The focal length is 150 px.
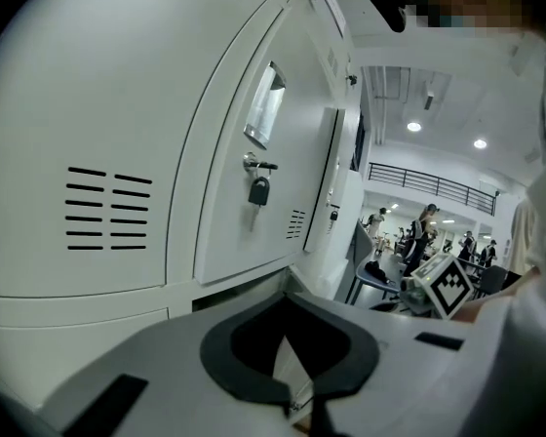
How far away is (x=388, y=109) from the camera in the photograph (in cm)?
328.7

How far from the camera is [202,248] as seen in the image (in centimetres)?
14.0

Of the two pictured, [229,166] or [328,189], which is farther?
[328,189]

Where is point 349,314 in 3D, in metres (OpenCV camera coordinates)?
(0.041, 0.053, 0.066)

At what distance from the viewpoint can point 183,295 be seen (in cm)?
14.0

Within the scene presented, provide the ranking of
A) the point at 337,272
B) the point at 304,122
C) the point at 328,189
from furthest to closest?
the point at 337,272 → the point at 328,189 → the point at 304,122

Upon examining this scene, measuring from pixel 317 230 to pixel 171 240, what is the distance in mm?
337

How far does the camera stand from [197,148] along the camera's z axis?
0.389ft

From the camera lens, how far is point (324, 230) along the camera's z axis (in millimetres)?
456

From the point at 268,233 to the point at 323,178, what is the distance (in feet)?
0.760

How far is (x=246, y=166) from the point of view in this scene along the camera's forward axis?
15.2cm

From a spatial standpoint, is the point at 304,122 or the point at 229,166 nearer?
the point at 229,166

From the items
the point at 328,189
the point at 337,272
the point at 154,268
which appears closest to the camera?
the point at 154,268

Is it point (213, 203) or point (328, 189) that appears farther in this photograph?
point (328, 189)

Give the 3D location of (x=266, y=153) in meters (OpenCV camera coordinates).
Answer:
(-0.008, -0.079, 0.171)

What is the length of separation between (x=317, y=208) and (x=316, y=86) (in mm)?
274

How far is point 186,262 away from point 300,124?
0.818 ft

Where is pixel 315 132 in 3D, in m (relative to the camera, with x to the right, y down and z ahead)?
(0.082, -0.172, 0.261)

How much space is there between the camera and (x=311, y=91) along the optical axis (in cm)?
20.8

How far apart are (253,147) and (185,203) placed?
0.090 meters

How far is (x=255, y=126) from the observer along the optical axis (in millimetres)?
144

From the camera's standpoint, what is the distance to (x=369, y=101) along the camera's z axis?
10.737ft

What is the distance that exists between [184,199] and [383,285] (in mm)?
1014
